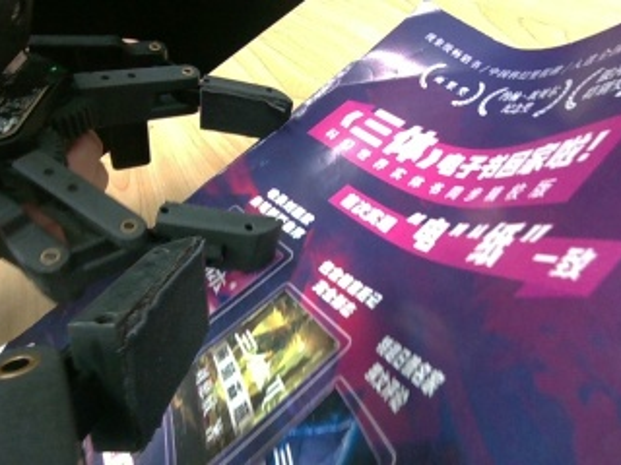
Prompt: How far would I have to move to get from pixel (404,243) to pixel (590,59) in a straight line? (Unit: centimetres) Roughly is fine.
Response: 9 centimetres

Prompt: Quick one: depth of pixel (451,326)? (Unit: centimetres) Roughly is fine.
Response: 11 centimetres

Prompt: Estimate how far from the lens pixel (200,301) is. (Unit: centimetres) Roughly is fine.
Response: 8 centimetres

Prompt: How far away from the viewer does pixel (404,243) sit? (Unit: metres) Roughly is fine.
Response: 0.13 metres

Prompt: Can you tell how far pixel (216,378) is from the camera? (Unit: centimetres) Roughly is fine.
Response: 13 centimetres

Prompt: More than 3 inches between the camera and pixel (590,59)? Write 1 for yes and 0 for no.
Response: 1

